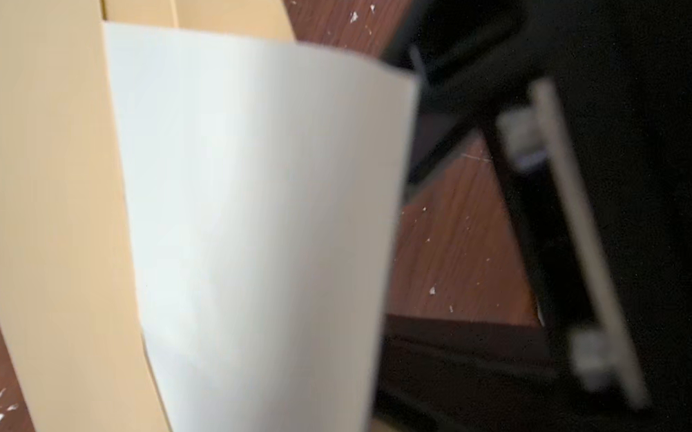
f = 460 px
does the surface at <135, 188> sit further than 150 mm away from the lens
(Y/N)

N

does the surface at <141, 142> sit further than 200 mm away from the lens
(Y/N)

N

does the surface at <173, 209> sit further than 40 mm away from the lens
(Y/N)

Y

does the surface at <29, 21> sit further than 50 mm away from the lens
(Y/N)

Y

